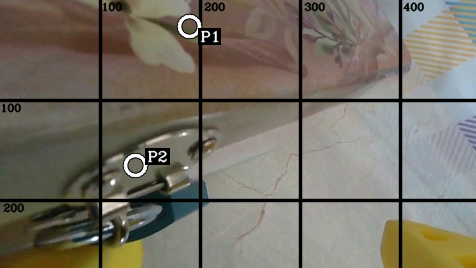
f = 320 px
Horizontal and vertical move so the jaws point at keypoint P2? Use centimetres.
Left 2.3 centimeters, up 3.9 centimeters
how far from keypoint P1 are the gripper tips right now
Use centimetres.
About 6.2 centimeters
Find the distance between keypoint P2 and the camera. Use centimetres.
About 5.8 centimeters
